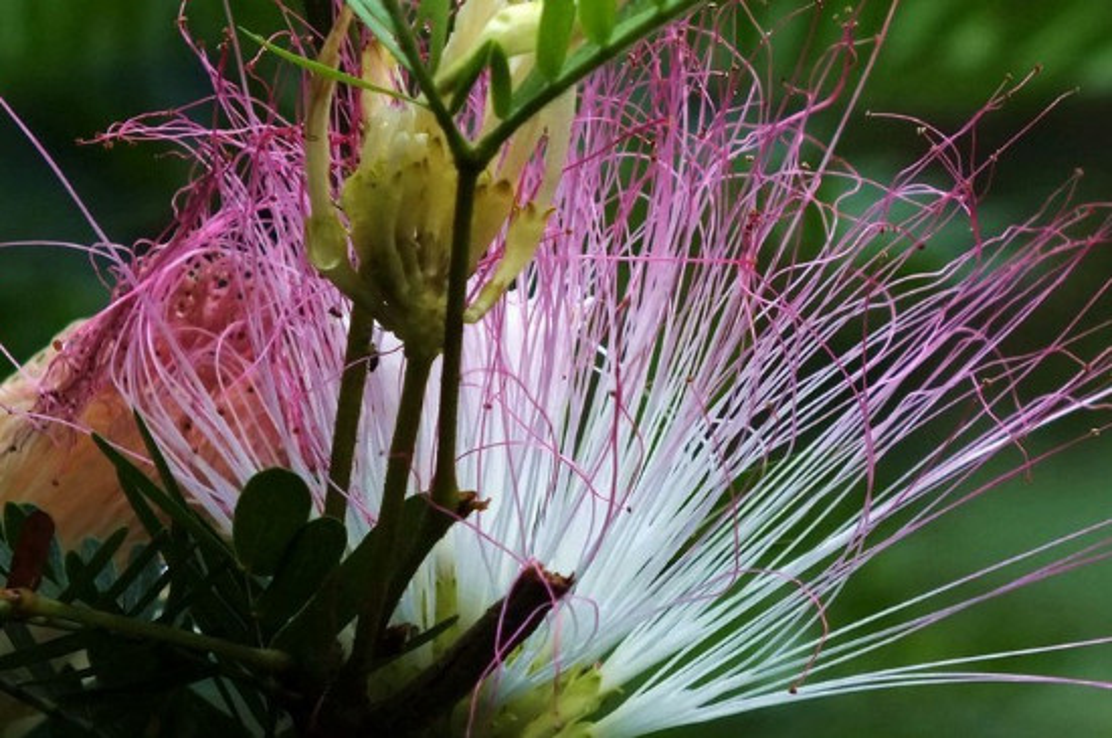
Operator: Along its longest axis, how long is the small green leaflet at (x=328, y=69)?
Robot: about 0.012 metres
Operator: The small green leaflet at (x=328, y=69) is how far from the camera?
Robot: about 0.154 metres
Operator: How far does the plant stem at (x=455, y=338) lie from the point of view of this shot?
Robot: about 0.156 metres
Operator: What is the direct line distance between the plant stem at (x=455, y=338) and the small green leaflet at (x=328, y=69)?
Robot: about 0.017 metres
